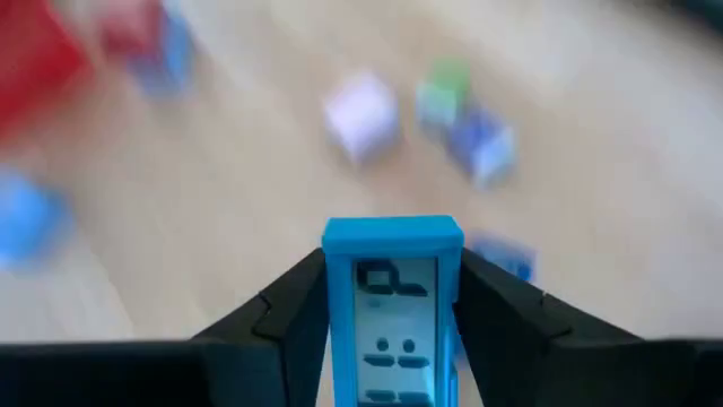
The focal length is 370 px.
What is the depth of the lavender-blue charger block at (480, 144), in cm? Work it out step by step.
Actual size: about 4.5 cm
Edge pixels: (458, 122), (507, 171)
Size in pixels = sqrt((507 - 458)^2 + (171 - 122)^2) = 69 px
Distance = focal length * actual size / size in pixels = 370 * 4.5 / 69 = 24.1 cm
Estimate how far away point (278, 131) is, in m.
0.30
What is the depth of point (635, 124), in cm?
24.4
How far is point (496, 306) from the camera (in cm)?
7.5
